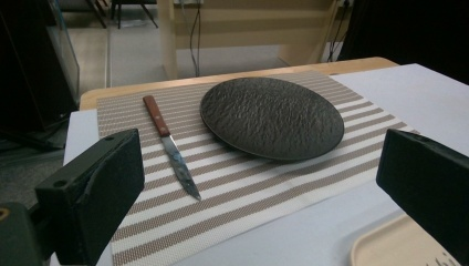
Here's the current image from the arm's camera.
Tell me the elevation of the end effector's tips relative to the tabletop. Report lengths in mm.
approximately 142 millimetres
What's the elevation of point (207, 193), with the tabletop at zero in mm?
approximately 0 millimetres
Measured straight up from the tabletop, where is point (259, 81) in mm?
approximately 23 millimetres
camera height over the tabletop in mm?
approximately 212 millimetres
